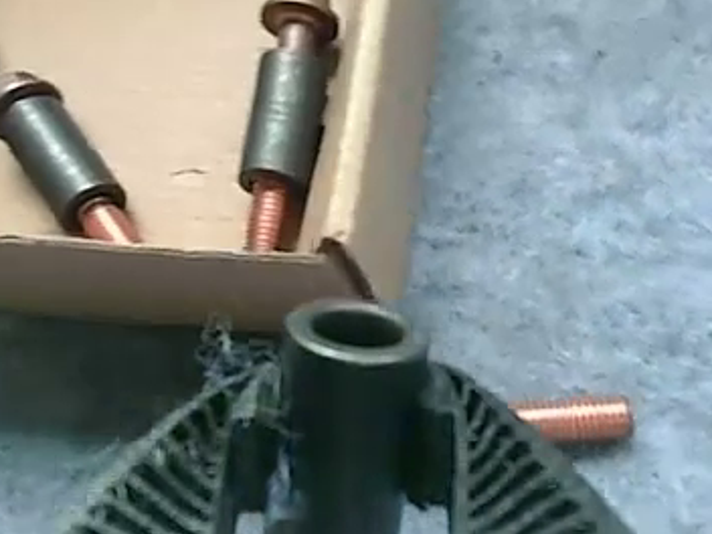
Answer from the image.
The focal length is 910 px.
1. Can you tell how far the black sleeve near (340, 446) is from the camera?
10.6 cm
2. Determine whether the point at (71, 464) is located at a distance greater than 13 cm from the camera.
yes
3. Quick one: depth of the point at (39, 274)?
19.2 cm
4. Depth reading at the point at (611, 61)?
21.8 cm
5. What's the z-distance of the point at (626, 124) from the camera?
21.1 cm
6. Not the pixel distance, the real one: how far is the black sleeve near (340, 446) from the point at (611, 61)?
14.7 cm
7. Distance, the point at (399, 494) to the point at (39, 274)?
10.8 cm
